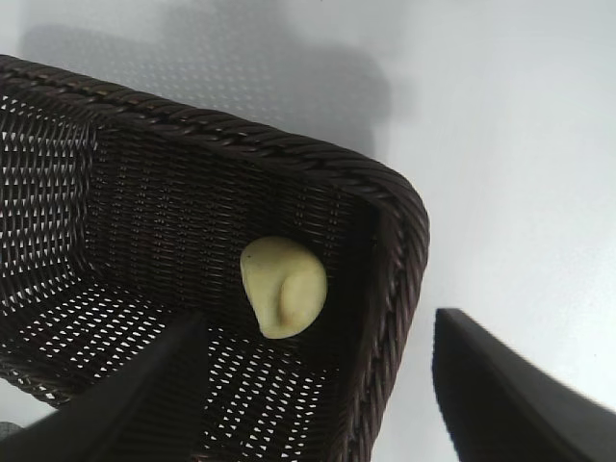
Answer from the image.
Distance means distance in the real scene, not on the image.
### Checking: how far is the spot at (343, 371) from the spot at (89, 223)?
204 mm

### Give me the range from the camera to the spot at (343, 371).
309 mm

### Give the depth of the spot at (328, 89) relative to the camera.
300 mm

